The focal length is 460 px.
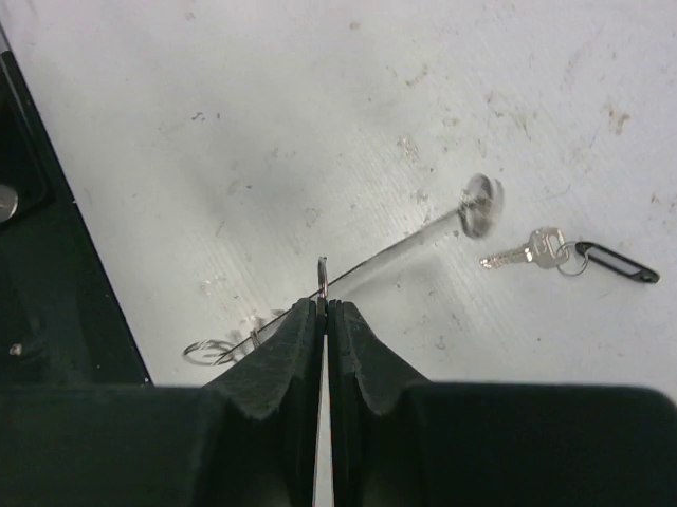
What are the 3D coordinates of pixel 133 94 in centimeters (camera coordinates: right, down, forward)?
(-15.3, -11.9, 34.0)

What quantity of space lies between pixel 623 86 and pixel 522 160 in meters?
0.083

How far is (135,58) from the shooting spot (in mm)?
345

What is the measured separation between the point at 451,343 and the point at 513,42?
0.682 feet

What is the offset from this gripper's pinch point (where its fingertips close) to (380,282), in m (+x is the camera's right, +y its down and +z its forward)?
(0.031, 0.001, 0.147)

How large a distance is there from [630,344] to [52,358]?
373mm

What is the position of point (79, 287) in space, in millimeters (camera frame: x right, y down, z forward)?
(-181, 24, 318)

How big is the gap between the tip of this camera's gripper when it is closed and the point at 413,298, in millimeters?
152

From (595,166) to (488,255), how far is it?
89 millimetres

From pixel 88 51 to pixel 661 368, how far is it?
45.3 centimetres

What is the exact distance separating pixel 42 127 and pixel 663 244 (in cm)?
43.9

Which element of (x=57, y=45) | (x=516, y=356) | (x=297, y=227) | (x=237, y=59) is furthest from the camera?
(x=57, y=45)

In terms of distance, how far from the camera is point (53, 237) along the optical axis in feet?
1.069

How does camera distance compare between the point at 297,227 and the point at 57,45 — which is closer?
the point at 297,227

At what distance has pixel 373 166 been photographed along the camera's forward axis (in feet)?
1.014

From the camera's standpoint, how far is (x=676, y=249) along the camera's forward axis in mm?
279

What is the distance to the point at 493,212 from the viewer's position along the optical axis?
0.295 m

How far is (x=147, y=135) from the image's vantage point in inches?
13.12

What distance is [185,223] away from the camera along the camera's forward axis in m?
0.319

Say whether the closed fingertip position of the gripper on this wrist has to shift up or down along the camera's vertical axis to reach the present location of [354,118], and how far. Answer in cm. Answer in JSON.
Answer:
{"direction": "up", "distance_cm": 11.1}

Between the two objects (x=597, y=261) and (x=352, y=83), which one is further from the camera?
(x=352, y=83)

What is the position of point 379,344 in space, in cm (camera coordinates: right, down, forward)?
(0.9, 2.0, 10.2)

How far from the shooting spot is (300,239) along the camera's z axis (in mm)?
307

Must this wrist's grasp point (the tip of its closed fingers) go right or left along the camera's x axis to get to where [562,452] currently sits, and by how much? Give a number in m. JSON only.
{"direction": "right", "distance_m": 0.020}

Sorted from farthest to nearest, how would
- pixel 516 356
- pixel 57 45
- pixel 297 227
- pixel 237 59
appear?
1. pixel 57 45
2. pixel 237 59
3. pixel 297 227
4. pixel 516 356

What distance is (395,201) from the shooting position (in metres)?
0.304
